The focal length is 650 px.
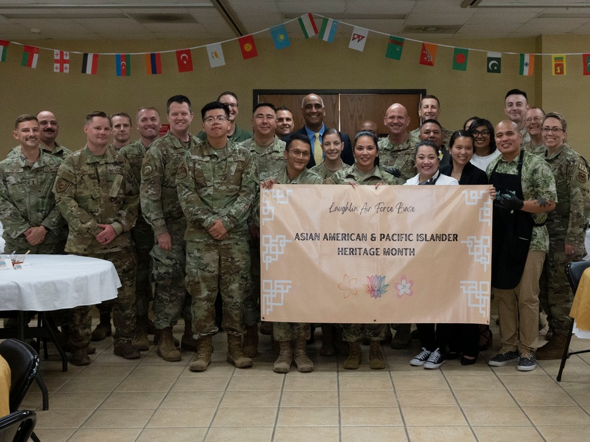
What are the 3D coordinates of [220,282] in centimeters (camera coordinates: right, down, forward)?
(-51, 42, 445)

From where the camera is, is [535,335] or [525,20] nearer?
[535,335]

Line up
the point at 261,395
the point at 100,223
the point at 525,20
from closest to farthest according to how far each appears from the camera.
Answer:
1. the point at 261,395
2. the point at 100,223
3. the point at 525,20

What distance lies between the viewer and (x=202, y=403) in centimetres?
378

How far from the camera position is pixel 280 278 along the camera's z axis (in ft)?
14.2

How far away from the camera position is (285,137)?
198 inches

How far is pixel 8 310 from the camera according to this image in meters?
3.53

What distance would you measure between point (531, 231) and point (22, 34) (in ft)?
23.8

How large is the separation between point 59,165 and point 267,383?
2333mm

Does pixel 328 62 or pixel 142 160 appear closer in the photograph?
pixel 142 160

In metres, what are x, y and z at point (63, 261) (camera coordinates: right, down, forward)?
(-1.49, 0.26, 4.17)

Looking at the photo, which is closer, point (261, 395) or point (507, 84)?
point (261, 395)

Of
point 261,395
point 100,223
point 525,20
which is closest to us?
point 261,395

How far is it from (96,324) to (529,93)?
6640 mm

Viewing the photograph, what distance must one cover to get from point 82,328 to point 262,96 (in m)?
5.31

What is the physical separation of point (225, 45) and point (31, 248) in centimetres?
523

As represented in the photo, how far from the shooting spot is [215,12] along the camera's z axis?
7529 mm

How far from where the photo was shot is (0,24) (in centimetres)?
816

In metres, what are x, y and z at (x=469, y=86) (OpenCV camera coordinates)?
(2.45, -1.90, 9.10)

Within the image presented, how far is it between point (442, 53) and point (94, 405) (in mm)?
7118

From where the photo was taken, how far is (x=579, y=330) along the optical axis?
12.2 ft

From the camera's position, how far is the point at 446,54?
9.10 meters

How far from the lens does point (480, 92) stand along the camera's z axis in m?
9.10
